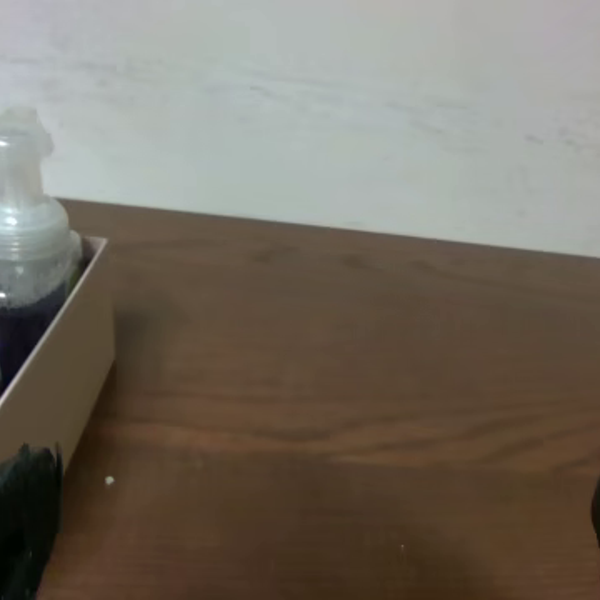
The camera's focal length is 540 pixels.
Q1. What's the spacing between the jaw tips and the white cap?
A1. Approx. 22.7 centimeters.

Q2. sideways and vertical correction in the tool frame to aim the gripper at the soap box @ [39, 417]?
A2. 13.1 centimeters left; 8.0 centimeters down.

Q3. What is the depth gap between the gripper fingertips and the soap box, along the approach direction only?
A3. Approx. 12.7 centimeters.

